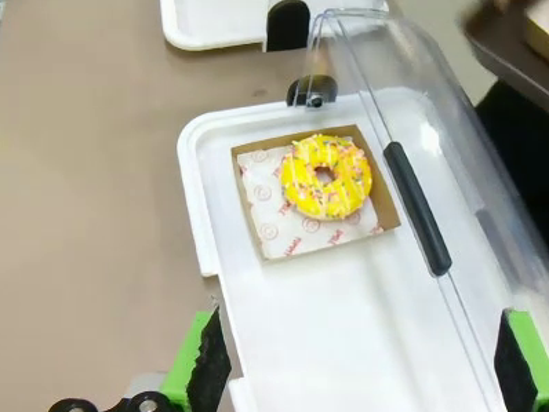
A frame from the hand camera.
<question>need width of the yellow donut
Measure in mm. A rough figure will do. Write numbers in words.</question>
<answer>ninety-three millimetres</answer>
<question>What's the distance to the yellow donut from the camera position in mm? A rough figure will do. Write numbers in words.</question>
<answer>four hundred ninety-one millimetres</answer>
